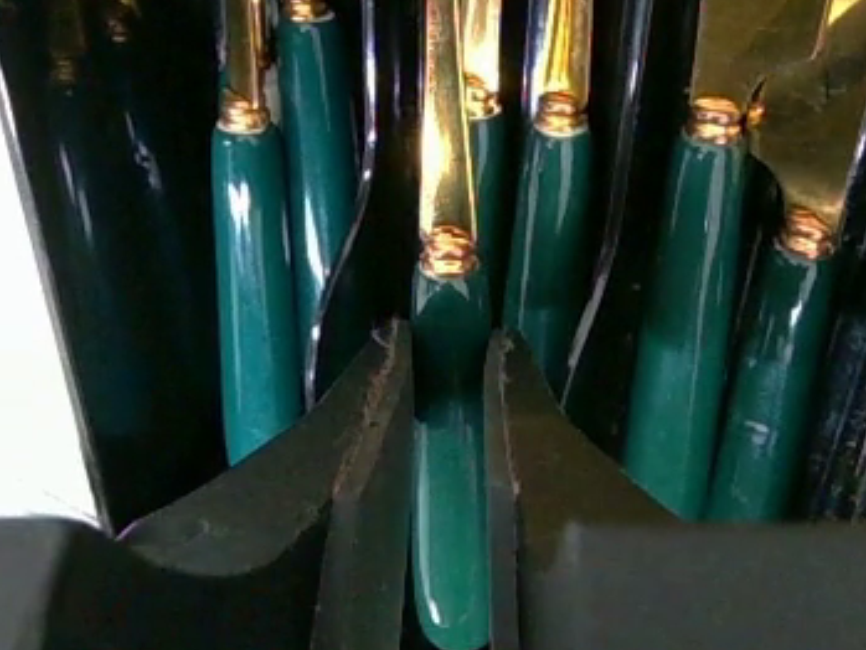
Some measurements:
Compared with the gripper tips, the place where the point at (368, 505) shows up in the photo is lower.
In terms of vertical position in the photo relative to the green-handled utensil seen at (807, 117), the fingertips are further down.
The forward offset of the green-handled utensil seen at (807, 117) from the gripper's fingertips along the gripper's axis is 16 millimetres.
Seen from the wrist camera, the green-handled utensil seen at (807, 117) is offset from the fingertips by 49 millimetres right.
